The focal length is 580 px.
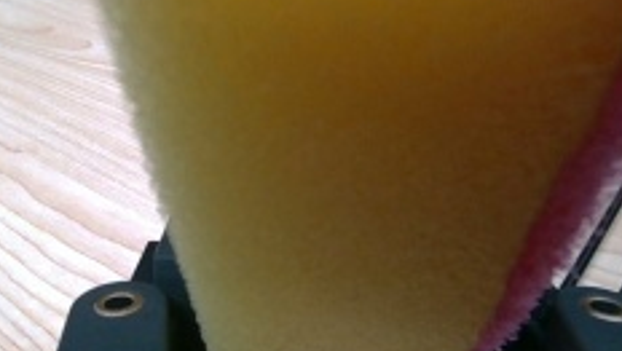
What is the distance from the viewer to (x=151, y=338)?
66mm

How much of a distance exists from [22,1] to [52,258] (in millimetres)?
271

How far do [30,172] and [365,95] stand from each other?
29.4cm

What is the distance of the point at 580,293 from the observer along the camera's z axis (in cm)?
7.9

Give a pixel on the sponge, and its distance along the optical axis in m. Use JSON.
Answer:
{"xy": [357, 164], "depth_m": 0.043}

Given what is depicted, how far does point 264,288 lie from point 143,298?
1.08 inches

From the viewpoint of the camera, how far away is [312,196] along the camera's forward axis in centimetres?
4.5

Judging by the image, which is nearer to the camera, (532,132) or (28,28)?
(532,132)

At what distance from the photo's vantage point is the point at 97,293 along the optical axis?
2.95 inches

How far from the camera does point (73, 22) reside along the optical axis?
405mm

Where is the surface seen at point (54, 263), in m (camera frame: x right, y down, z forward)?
(-0.112, 0.039, 0.248)

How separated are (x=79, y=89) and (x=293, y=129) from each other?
0.34m

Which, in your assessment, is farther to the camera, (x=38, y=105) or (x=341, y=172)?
(x=38, y=105)

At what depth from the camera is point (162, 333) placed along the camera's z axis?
0.220ft

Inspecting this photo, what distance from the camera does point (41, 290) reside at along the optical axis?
238 mm

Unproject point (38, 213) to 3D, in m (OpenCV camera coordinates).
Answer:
(-0.130, 0.018, 0.271)

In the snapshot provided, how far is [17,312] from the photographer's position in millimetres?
231

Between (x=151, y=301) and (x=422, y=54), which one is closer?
(x=422, y=54)
